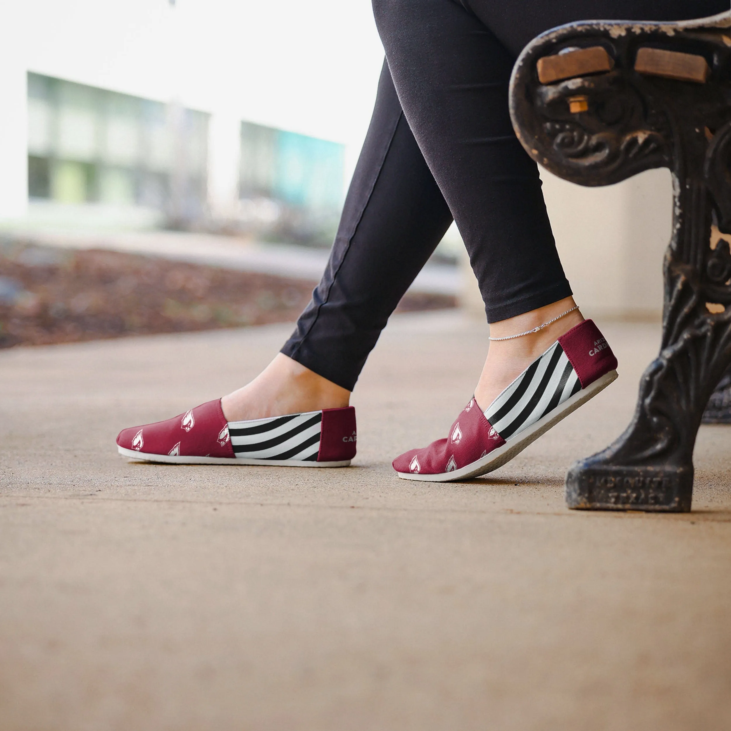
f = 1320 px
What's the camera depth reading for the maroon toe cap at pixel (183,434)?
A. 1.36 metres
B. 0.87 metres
A
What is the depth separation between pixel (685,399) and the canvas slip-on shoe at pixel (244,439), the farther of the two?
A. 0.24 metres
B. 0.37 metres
A
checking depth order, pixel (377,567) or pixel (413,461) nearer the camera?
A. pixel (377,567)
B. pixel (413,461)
A
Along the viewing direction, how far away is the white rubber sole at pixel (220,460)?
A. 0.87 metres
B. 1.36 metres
B
